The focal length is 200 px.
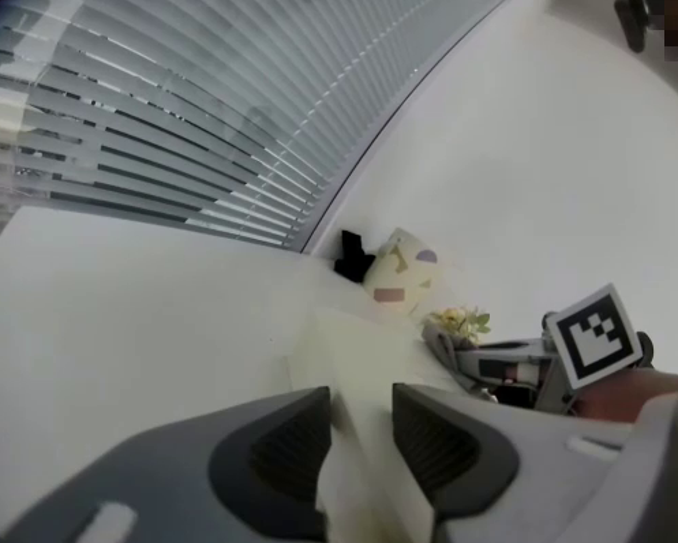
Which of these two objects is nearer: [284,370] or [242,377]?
[242,377]

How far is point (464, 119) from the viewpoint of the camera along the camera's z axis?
0.591 metres

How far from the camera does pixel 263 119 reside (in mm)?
294

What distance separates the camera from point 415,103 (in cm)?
43.3

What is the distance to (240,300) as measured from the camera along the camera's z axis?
0.217 metres

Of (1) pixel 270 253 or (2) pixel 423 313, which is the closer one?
(1) pixel 270 253

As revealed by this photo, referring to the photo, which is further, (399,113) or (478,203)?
(478,203)

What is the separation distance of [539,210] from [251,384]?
2.610 feet

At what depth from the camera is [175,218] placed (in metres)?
0.289

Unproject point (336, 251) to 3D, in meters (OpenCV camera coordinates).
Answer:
(-0.008, -0.057, 0.593)

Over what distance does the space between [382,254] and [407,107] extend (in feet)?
1.277

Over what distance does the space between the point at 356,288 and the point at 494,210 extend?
50.4 centimetres

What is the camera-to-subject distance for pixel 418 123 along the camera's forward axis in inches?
19.34

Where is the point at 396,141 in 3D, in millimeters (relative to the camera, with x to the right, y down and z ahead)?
(143, -346, 484)

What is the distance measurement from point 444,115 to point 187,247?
0.773 metres

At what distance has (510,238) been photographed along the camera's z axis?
50.4cm

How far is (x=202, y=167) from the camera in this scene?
27.9cm

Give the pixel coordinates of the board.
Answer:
(371, 521)
